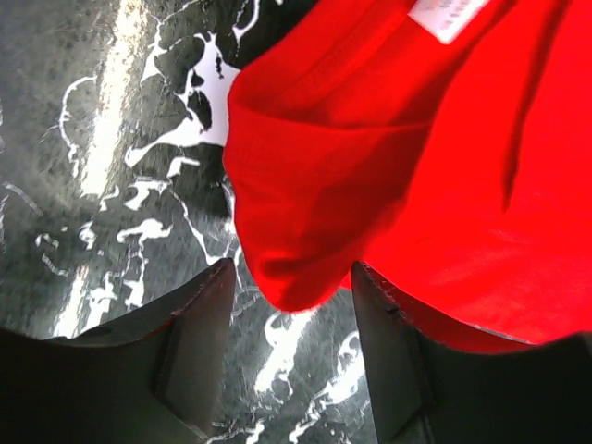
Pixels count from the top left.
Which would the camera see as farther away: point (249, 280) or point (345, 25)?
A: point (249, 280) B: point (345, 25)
A
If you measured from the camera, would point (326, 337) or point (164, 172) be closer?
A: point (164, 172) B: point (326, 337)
A
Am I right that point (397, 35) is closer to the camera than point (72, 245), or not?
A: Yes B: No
A
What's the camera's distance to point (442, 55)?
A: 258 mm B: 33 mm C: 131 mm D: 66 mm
C
